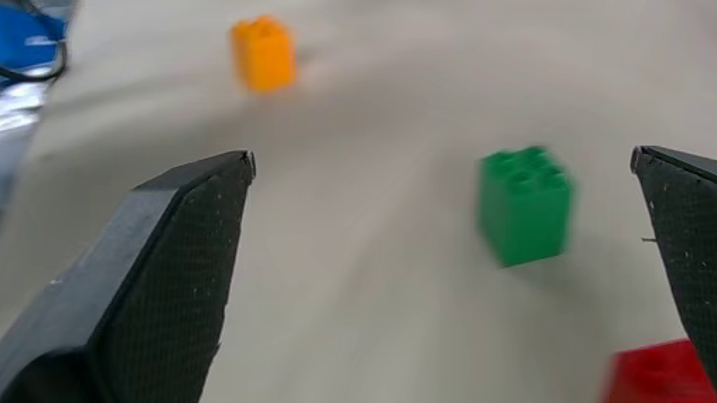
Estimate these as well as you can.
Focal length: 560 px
**To set a sponge in the opposite half of the image from the green cube at (x=526, y=204), should the robot put it in the left or right half?**
left

**To move the green cube at (x=526, y=204) off the picture by the shortest route, should it be slid left or right?**
right

